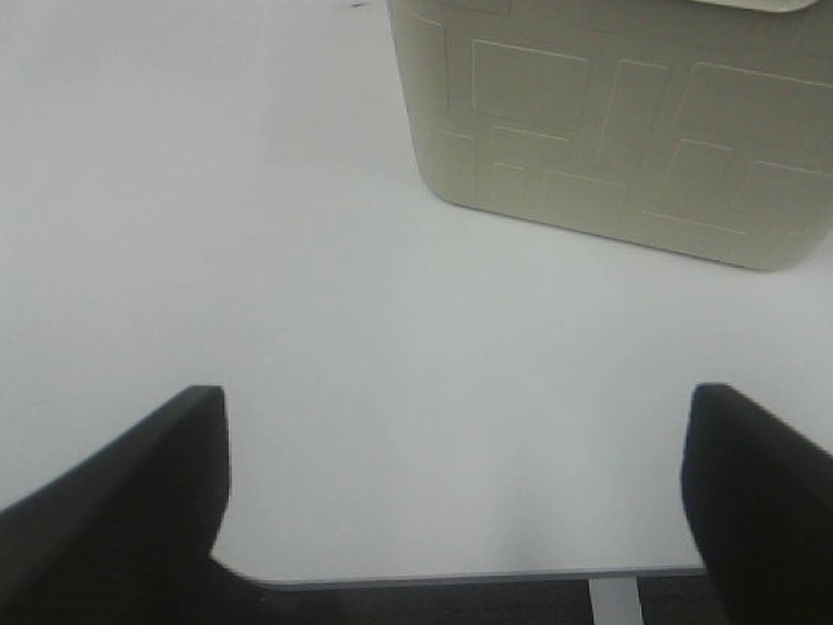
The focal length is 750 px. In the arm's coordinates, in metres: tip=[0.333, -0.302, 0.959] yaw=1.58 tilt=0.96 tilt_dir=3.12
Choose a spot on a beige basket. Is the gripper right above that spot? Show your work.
Beige basket: at (636, 108)
Going straight down, the gripper lands at: (425, 609)
Offset right in the image ≈ 0.068 m
Offset up in the image ≈ 0.145 m
Image right, in the arm's axes = (cos(yaw), sin(yaw)) = (cos(1.58), sin(1.58)) = (-0.009, 1.000)
Image up, in the arm's axes = (-sin(yaw), cos(yaw)) = (-1.000, -0.009)
Move = offset right × image right + offset up × image up = 0.068 × (-0.009, 1.000) + 0.145 × (-1.000, -0.009) = (-0.146, 0.067) m
Goal = tip + move = (0.333, -0.302) + (-0.146, 0.067) = (0.187, -0.235) m
Length of the move = √((-0.146)² + 0.067²) = 0.161 m
Lined up (within 0.02 m)? 0.161 ≥ 0.02, so no
